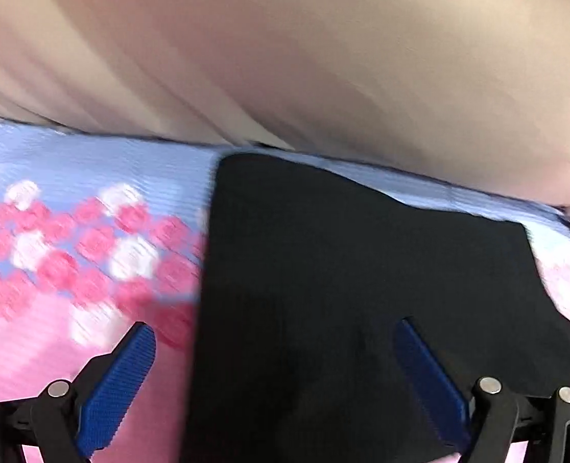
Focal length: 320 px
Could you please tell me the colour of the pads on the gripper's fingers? Blue
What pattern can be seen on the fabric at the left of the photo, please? Pink and white flower-like shapes
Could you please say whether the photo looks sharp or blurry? The photo looks rather soft and blurry, with little fine detail visible.
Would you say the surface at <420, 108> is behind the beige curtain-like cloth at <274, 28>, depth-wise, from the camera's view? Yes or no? yes
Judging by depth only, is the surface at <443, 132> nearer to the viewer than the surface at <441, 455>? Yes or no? no
